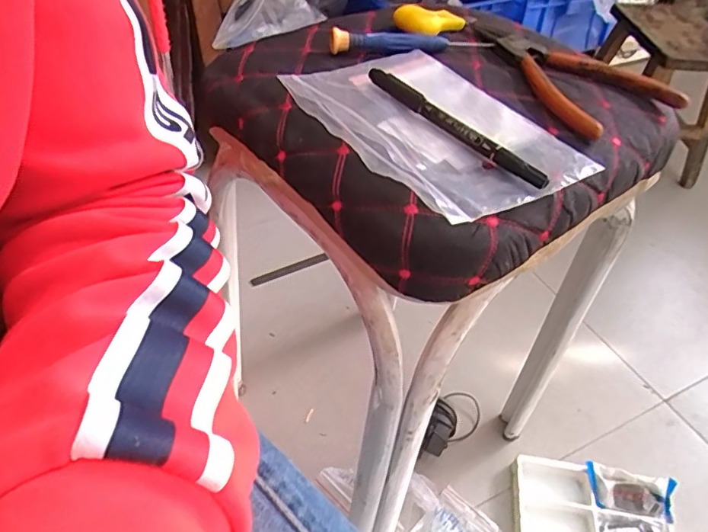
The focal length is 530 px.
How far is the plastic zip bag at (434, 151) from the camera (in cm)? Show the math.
Edges: (279, 75), (602, 169)
True size ≈ 20.0 cm
Size in the image = sqrt((602 - 279)^2 + (169 - 75)^2) = 336 px
Distance from the camera = focal length * true size / size in the image = 530 * 20.0 / 336 = 31.5 cm
